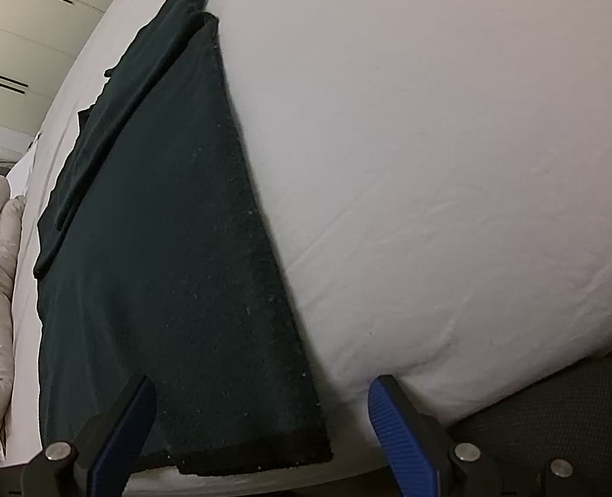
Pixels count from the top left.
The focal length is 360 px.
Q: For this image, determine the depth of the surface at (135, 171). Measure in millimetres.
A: 286
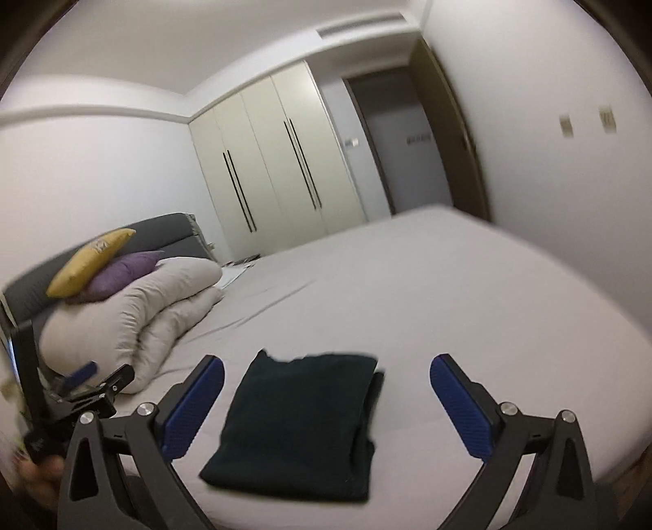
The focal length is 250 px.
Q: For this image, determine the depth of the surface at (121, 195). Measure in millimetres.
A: 1468
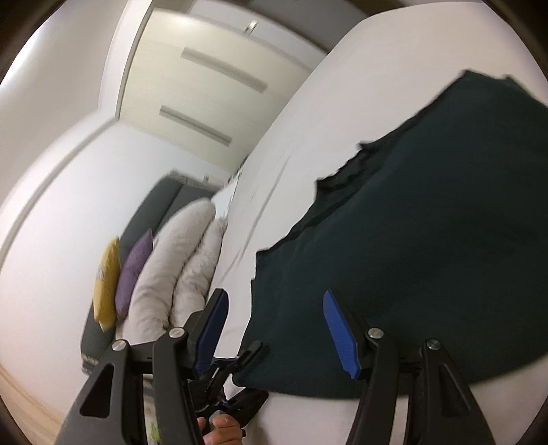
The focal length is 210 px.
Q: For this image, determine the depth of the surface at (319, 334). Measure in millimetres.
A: 207
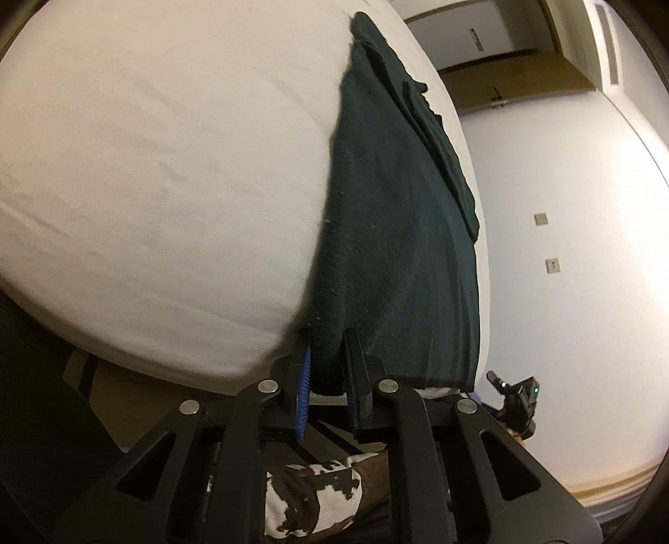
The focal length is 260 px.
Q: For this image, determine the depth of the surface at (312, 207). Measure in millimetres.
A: 141
